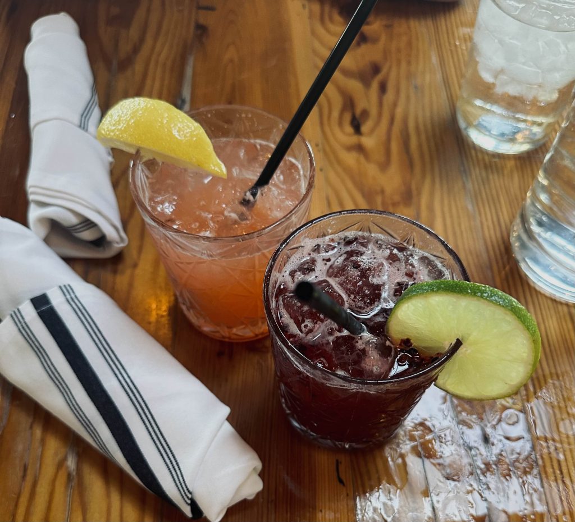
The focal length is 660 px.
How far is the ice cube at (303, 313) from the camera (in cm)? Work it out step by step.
Edges: (274, 302), (344, 302)
Physical size ≈ 2.9 cm
Size in pixels = 344 − 274 = 70 px
Depth = focal length × physical size / size in pixels = 660 × 2.9 / 70 = 27.3 cm
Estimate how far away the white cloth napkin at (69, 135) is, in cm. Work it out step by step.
Edges: (40, 18), (83, 258)
Physical size ≈ 13.8 cm
Size in pixels = √((83 − 40)² + (258 − 18)²) = 244 px
Depth = focal length × physical size / size in pixels = 660 × 13.8 / 244 = 37.3 cm
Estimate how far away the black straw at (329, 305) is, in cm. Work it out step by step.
Edges: (295, 285), (365, 330)
Physical size ≈ 2.8 cm
Size in pixels = √((365 − 295)² + (330 − 285)²) = 83 px
Depth = focal length × physical size / size in pixels = 660 × 2.8 / 83 = 22.3 cm
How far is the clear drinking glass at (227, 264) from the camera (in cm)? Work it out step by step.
Edges: (223, 104), (221, 340)
Physical size ≈ 11.7 cm
Size in pixels = √((223 − 221)² + (340 − 104)²) = 236 px
Depth = focal length × physical size / size in pixels = 660 × 11.7 / 236 = 32.7 cm
